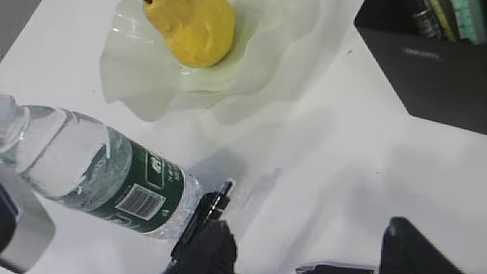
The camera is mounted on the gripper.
Q1. If you want to line up with the pen holder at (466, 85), is it a left or a right move?
A1. right

Q2. Is the yellow pear still farther away than 10 cm along the line the tool tip is pointing?
A2. Yes

Q3. What forward advance puts the fingertips level with the pen holder? [cm]
A3. 13.2

